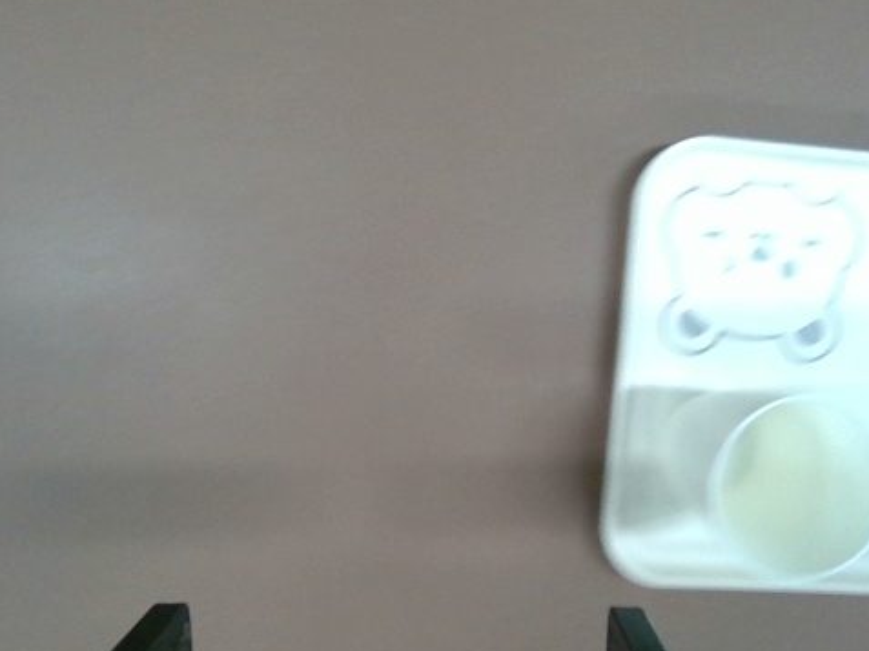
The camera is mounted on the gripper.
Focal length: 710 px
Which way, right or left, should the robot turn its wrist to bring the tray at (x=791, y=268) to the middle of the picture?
right
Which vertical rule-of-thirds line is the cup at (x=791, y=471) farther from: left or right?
left
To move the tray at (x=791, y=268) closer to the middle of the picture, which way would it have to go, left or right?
left
